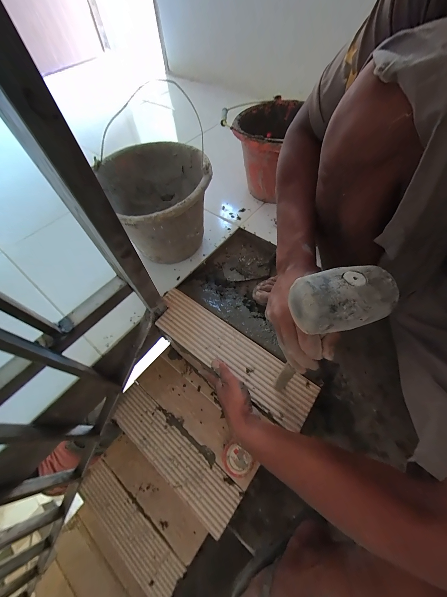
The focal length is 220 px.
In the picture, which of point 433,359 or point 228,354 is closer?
point 433,359

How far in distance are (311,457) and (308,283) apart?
22.7 centimetres

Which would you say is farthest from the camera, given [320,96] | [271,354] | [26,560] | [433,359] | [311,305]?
[26,560]

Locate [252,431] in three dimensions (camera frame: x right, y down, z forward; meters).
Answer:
(0.044, 0.202, 0.332)

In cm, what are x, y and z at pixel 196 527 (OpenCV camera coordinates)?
(-8.0, 66.5, 63.5)

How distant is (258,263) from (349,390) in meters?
0.386

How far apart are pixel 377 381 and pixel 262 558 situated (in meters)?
0.461

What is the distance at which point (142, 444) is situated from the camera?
21.99 inches

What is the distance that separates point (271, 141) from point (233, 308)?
42.0cm

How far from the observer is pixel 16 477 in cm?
46.6

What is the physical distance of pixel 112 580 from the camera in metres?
0.727

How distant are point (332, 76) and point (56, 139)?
0.325 meters

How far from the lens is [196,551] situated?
23.99 inches

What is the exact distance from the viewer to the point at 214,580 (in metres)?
0.624

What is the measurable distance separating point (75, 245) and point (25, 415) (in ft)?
1.429

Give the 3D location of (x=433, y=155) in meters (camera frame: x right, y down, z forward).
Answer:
(0.175, -0.119, 0.182)

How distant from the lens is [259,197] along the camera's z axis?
2.481 feet

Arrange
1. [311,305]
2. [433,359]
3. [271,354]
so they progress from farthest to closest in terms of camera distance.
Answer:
[271,354]
[433,359]
[311,305]

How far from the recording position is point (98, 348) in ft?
1.589

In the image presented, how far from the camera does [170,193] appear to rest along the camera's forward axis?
1.993 ft

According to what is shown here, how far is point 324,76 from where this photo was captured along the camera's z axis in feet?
0.923

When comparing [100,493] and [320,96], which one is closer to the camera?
[320,96]
